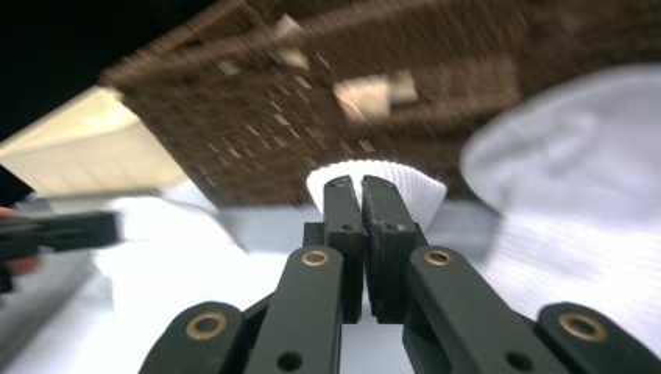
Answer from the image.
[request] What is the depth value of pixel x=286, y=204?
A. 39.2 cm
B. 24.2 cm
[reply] B. 24.2 cm
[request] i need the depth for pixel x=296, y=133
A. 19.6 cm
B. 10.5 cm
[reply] A. 19.6 cm
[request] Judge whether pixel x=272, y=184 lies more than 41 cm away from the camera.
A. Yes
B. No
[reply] B. No
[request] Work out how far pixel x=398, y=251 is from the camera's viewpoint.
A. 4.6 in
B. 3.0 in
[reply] B. 3.0 in
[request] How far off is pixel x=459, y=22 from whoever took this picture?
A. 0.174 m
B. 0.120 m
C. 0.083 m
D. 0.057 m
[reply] B. 0.120 m
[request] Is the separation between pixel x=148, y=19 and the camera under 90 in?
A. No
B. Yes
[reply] B. Yes
